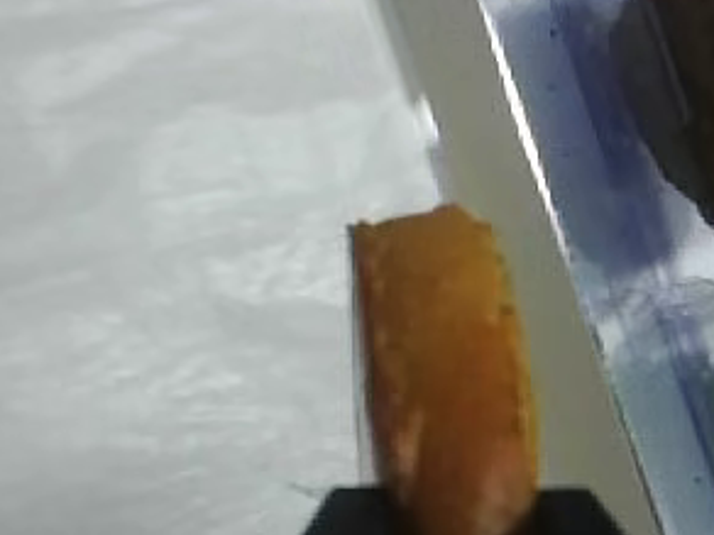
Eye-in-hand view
Q: what is distance of the surface at (414, 116) to the camera
Tell me briefly.
A: Estimated at 30.9 cm.
Q: what is distance of the surface at (710, 23) to the camera
Tell me briefly.
A: Estimated at 30.0 cm.
Q: what is distance of the surface at (385, 455) to the camera
Tell me briefly.
A: Estimated at 11.4 cm.
Q: what is distance of the surface at (272, 218) to the camera
Tell me briefly.
A: Estimated at 28.4 cm.
Q: what is distance of the surface at (167, 345) to the camera
Tell me briefly.
A: Estimated at 26.5 cm.
Q: what is distance of the surface at (502, 509) to the camera
Tell me briefly.
A: Estimated at 11.0 cm.
Q: how far away is the surface at (456, 18) from the camera in this shot
Tell me briefly.
A: Its depth is about 30.2 cm.
Q: Distance between the surface at (710, 23) and the surface at (385, 455) please
Tell me briefly.
A: approx 22.0 cm
